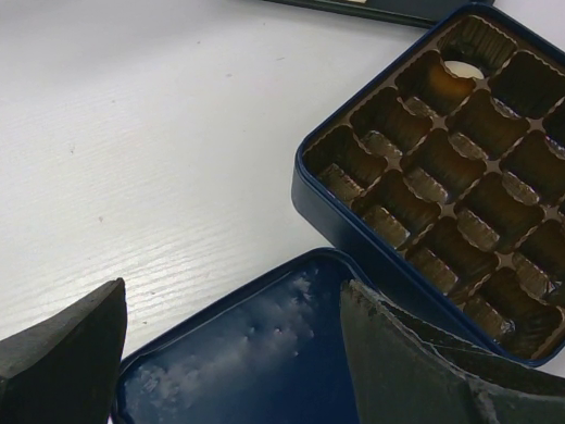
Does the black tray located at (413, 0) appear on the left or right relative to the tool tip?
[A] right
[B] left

A

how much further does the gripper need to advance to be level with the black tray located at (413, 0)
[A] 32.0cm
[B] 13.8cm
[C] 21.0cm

A

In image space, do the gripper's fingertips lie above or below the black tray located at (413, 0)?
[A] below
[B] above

A

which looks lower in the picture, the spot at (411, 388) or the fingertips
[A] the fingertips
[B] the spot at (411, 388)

B

